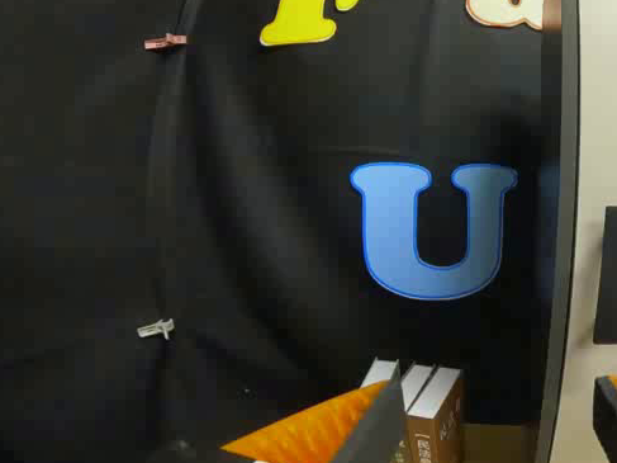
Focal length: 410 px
(1) Please tell me the depth of the spot at pixel (251, 48) as seen from the camera. Roughly is fine.
Solution: roughly 84 cm
(2) Please tell me the depth of the spot at pixel (588, 336) as seen from the camera. Roughly is fine.
Solution: roughly 31 cm
(3) Please tell me the depth of the spot at pixel (175, 138) as seen from the camera. Roughly is fine.
Solution: roughly 90 cm
(4) Please tell me the depth of the spot at pixel (569, 349) as seen from the camera. Roughly is fine.
Solution: roughly 32 cm
(5) Please tell me the depth of the spot at pixel (245, 151) as seen from the camera. Roughly is fine.
Solution: roughly 87 cm
(6) Please tell me the depth of the spot at pixel (180, 288) as seen from the camera. Roughly is fine.
Solution: roughly 95 cm
